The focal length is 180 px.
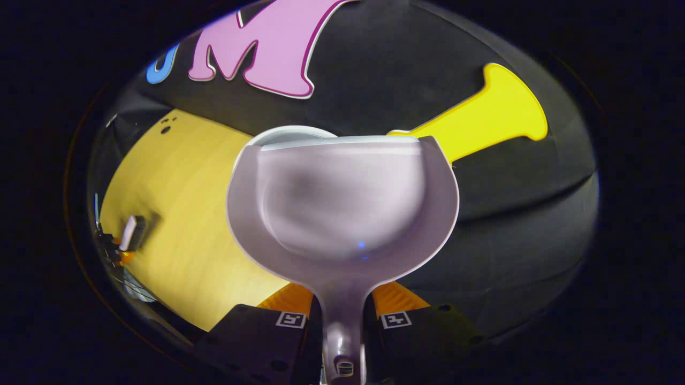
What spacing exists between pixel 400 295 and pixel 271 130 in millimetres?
338

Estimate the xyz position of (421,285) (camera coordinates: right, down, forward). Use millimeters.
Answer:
(305, 394, 535)

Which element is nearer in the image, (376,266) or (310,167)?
(376,266)

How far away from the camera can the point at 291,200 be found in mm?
172

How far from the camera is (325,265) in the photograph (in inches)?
5.70

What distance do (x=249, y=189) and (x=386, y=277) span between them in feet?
0.524

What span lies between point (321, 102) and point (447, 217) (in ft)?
0.942

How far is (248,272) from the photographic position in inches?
13.39

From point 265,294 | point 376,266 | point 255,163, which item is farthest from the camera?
point 265,294

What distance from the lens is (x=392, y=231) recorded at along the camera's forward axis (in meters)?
0.159

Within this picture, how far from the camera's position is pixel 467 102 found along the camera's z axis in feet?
0.511

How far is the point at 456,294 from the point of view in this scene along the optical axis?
421 millimetres

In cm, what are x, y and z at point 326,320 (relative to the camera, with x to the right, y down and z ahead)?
(-1.0, 8.3, 7.6)

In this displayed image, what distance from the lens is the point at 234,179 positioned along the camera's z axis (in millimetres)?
145

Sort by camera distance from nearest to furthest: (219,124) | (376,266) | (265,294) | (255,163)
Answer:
(376,266) → (255,163) → (265,294) → (219,124)

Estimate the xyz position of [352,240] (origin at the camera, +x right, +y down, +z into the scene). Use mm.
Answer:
(9, 48, 159)

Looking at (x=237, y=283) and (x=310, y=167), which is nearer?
(x=310, y=167)

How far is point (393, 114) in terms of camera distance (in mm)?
245

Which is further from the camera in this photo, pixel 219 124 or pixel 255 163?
pixel 219 124

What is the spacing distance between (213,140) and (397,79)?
599 millimetres

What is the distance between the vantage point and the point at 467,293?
1.274ft

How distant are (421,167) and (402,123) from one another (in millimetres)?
138

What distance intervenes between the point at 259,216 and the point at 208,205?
0.352 meters
